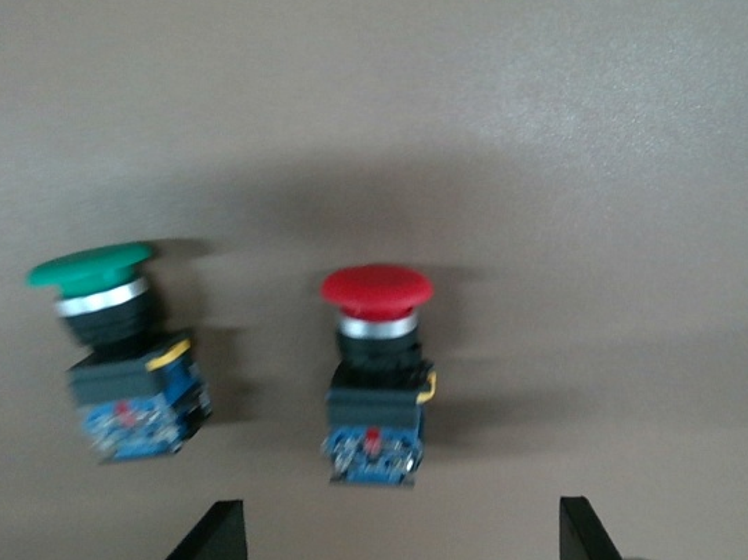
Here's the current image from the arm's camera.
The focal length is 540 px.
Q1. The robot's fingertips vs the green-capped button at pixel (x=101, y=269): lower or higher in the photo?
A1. Lower

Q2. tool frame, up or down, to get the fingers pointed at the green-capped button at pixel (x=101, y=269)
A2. Up

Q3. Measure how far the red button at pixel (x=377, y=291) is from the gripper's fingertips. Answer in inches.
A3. Approximately 2.8 in

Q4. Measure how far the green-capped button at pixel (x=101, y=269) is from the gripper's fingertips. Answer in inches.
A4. Approximately 5.3 in

